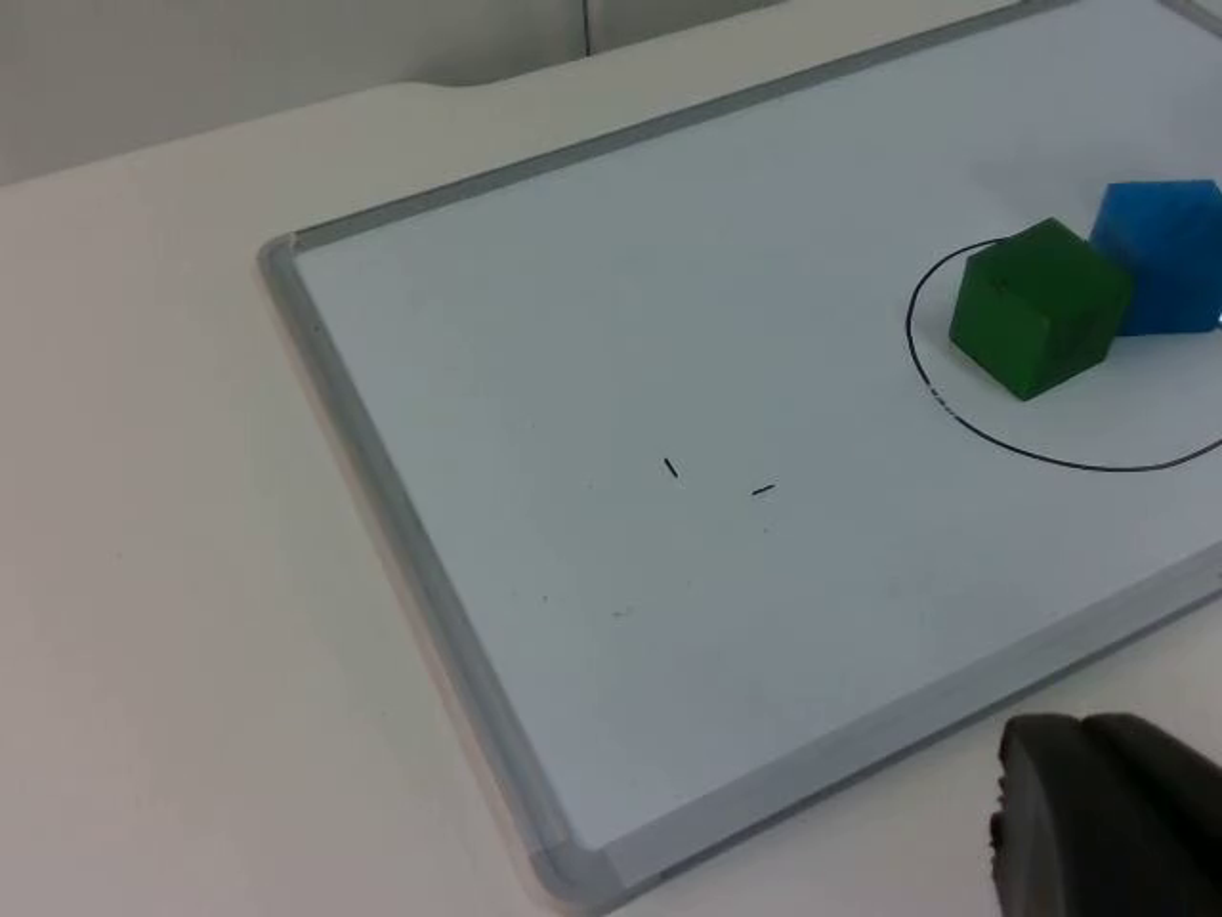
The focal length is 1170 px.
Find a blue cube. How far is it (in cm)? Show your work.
Location: (1156, 228)
Edge pixels: (1155, 181), (1159, 332)
Size in pixels = sqrt((1159 - 1155)^2 + (332 - 181)^2) = 151 px
Physical size ≈ 6.7 cm
Distance from the camera = focal length * physical size / size in pixels = 1170 * 6.7 / 151 = 51.9 cm
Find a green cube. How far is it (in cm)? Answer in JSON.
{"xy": [1041, 304], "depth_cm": 48.6}
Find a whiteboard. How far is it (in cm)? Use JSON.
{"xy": [604, 339], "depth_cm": 56.1}
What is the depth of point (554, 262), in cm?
60.1
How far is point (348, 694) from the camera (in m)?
0.439
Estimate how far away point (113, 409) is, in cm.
54.4
